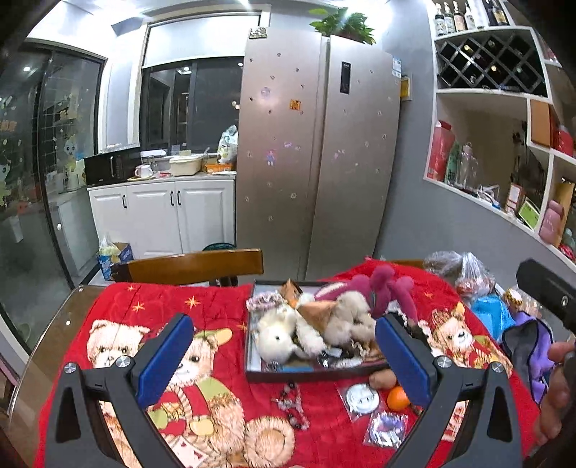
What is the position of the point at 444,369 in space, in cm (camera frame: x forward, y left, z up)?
(5.6, -6.0, -4.5)

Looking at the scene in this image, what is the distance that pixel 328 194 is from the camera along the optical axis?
46.78 inches

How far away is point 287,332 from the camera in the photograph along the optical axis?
0.316 m

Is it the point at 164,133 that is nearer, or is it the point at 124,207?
the point at 124,207

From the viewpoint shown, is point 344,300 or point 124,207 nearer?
point 344,300

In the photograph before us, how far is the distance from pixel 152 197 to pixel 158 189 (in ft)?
0.273

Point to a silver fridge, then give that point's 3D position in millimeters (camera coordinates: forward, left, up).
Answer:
[316,151], at (1074, -172, 510)

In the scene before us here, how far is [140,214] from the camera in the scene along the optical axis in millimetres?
1471

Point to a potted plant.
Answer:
[342, 25]

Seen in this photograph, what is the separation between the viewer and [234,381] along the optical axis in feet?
0.925

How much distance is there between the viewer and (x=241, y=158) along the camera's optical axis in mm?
1047

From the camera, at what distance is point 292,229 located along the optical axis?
1272 millimetres

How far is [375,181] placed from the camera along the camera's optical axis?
3.863 ft

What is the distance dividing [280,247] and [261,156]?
54.2cm

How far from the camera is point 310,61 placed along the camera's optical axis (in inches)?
32.34

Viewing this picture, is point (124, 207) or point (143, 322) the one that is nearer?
point (143, 322)

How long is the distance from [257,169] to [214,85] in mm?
1183

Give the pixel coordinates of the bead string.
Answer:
(293,404)

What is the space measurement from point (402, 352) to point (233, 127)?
1725mm

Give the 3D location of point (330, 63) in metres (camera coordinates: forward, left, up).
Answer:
(0.828, -0.243, 0.962)
